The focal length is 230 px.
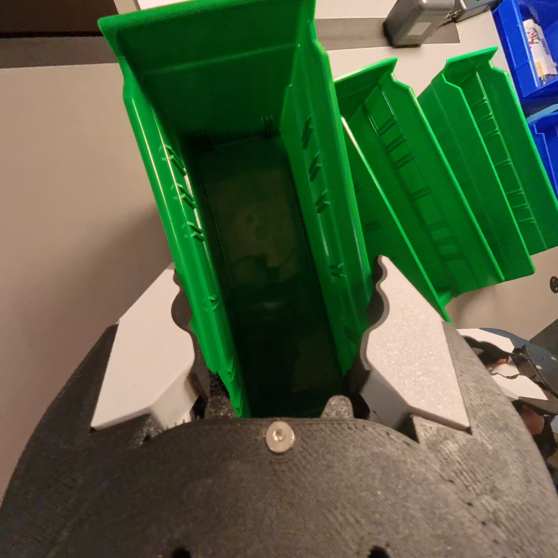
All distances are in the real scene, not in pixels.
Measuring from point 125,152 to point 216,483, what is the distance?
0.313 metres

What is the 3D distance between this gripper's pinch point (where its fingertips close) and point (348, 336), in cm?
7.4

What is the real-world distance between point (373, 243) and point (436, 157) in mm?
116

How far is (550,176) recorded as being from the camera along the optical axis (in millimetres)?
490

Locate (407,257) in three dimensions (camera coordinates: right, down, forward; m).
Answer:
(0.134, -0.023, 0.245)

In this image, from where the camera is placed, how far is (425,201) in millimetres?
296

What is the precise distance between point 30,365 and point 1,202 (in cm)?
15.3

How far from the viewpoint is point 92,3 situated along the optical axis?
25.2 centimetres

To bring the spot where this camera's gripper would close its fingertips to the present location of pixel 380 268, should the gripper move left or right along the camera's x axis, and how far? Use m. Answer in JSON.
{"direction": "right", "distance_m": 0.050}

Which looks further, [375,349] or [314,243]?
[314,243]

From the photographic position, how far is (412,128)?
0.266 meters

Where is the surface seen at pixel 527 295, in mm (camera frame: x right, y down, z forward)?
(474, 32, 446)

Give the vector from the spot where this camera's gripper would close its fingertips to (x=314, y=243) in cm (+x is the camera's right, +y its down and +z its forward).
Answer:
(2.7, -1.2, 3.3)

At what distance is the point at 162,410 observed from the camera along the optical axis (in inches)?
2.41

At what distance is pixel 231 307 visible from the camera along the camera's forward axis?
0.633 ft

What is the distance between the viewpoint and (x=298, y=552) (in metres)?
0.037

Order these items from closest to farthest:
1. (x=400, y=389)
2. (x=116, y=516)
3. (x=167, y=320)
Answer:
(x=116, y=516), (x=400, y=389), (x=167, y=320)

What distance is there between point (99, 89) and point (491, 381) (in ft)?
1.268

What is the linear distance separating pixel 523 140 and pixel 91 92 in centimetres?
53.1

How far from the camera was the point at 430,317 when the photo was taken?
8.6cm

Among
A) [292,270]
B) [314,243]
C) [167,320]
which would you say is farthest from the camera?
[292,270]

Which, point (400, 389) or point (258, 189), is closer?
point (400, 389)

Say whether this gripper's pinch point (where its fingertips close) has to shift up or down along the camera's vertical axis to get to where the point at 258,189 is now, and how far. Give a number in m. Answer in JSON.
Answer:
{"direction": "up", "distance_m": 0.062}

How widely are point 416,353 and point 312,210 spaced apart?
0.415ft

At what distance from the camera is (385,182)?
1.048 ft

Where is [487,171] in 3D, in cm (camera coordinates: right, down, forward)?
(25.7, -13.2, 28.9)
